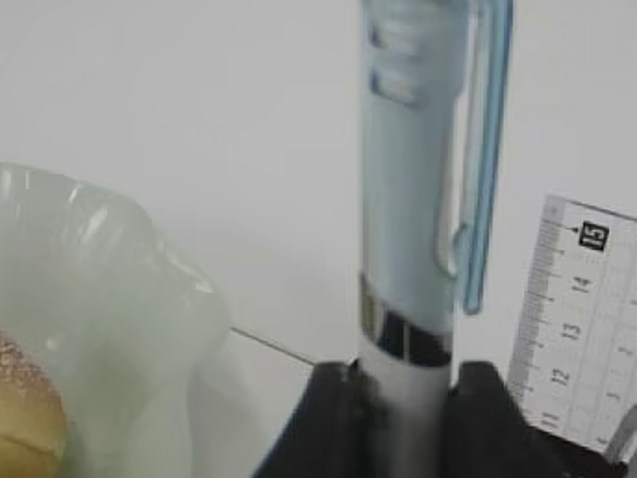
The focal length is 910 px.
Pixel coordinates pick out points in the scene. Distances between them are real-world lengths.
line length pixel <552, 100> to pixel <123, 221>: 257 mm
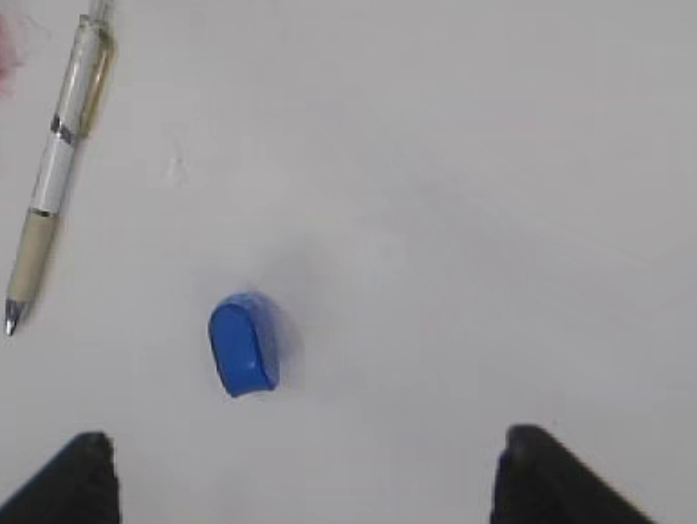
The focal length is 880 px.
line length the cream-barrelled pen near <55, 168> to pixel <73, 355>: 80 mm
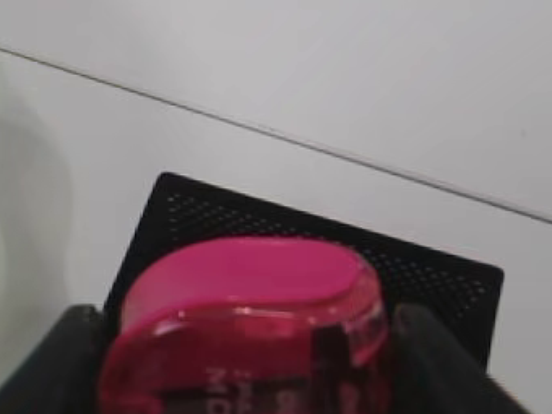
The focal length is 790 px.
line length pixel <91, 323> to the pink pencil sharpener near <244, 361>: 22 mm
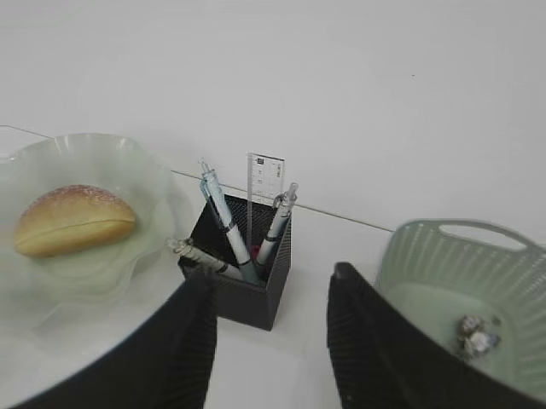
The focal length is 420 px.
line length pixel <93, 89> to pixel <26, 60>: 138 mm
